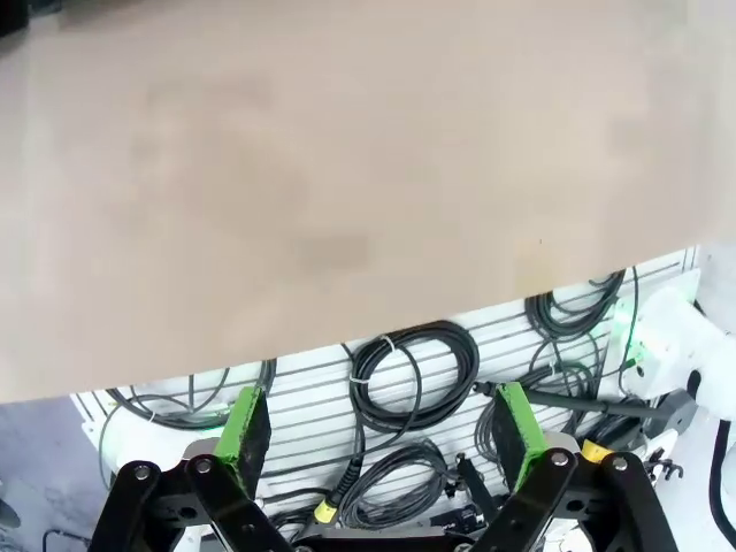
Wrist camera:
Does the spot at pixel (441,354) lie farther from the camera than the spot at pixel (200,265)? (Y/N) Y.
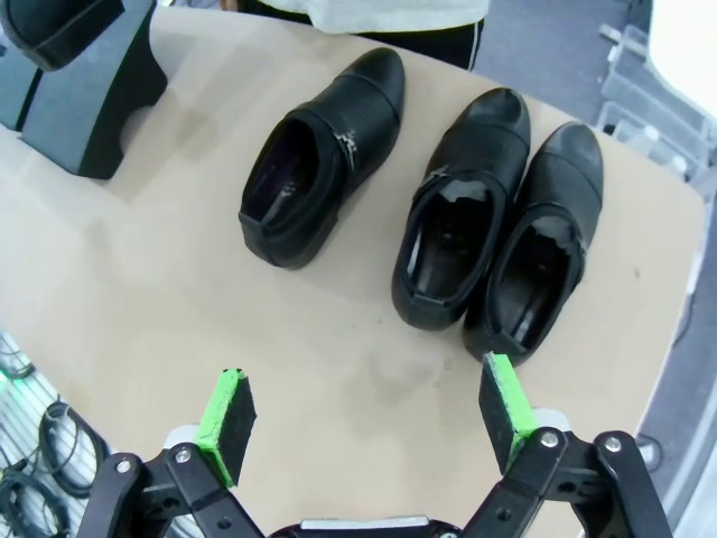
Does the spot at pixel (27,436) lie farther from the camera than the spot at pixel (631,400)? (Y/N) Y.
